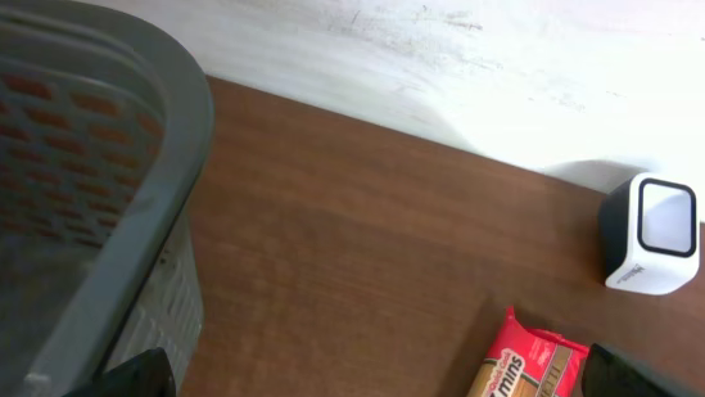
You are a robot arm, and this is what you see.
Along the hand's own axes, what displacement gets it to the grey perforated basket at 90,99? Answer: left by 6.4 inches / up by 1.3 inches / forward by 6.5 inches
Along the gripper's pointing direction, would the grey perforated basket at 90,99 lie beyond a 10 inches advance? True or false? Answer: false
